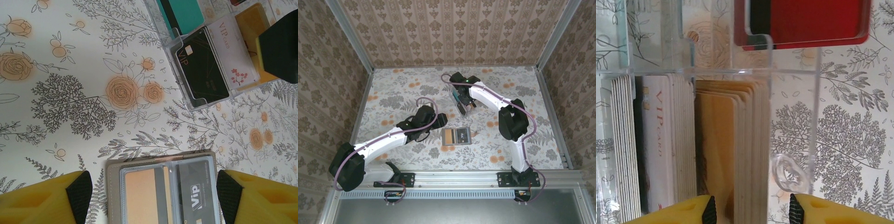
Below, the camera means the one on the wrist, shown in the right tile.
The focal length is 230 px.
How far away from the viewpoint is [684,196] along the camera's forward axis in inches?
4.11

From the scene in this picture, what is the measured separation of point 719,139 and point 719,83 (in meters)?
0.025

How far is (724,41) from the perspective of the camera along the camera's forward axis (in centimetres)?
17.4

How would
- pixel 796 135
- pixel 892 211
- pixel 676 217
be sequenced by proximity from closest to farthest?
pixel 676 217 → pixel 796 135 → pixel 892 211

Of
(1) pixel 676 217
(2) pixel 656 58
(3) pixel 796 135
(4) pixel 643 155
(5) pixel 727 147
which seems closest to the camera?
(1) pixel 676 217

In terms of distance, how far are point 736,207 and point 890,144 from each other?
9.54 inches

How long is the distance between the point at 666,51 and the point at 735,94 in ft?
0.310

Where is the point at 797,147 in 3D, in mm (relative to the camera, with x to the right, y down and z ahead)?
(49, 34, 213)

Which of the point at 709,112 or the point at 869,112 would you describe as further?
the point at 869,112

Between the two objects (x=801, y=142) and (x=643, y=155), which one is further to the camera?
(x=801, y=142)

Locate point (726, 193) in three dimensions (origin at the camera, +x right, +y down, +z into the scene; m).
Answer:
(-0.008, 0.034, 0.096)

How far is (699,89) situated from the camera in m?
0.108

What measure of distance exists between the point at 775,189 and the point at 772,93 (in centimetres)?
8.9

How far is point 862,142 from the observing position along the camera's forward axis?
243 millimetres

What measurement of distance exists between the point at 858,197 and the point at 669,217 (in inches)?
9.69

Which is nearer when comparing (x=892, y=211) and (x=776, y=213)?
(x=776, y=213)

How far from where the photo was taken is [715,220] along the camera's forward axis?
0.302 feet

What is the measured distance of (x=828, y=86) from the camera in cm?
21.6

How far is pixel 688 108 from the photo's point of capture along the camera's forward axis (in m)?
0.100

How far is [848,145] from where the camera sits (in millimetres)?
236

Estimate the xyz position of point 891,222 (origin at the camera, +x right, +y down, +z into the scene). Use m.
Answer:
(0.042, 0.032, 0.064)

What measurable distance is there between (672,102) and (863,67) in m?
0.206

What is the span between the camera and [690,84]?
9.9 centimetres
